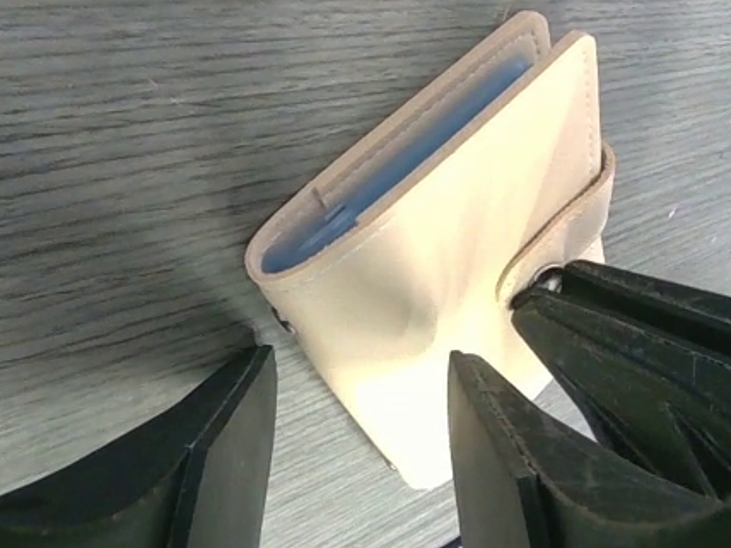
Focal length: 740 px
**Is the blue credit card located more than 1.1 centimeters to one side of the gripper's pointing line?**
yes

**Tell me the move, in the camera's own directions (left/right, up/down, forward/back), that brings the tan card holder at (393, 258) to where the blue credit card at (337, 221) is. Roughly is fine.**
left 1 centimeter, then up 1 centimeter, then forward 0 centimeters

